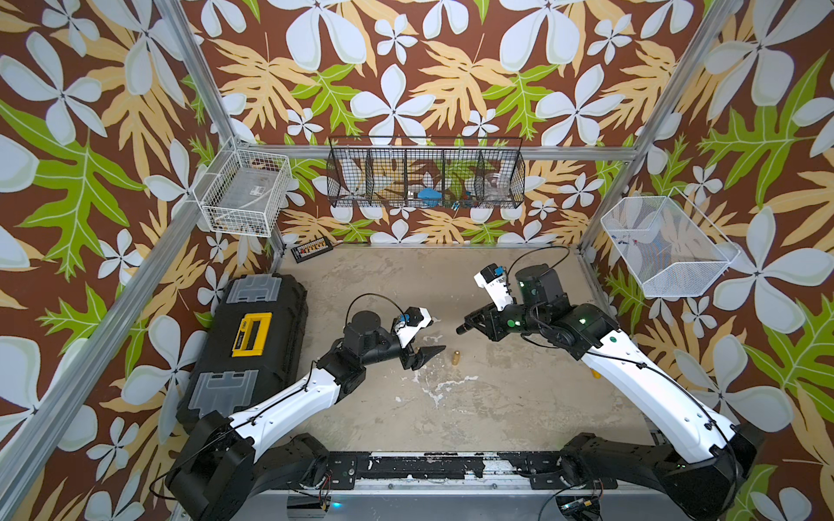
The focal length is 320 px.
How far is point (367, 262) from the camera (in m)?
1.189
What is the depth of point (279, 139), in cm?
93.6
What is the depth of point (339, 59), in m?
0.775
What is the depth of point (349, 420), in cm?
83.7
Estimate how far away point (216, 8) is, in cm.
70.4
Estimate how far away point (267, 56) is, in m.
0.772
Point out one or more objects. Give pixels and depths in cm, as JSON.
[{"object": "black base rail", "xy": [544, 470], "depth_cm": 75.8}, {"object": "white wire basket", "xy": [244, 195], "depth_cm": 86.9}, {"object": "blue item in basket", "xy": [431, 197], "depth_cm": 95.6}, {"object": "black wire basket", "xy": [387, 172], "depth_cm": 99.5}, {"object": "white mesh basket", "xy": [673, 250], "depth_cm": 82.5}, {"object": "small black tray", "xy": [309, 249], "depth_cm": 119.2}]
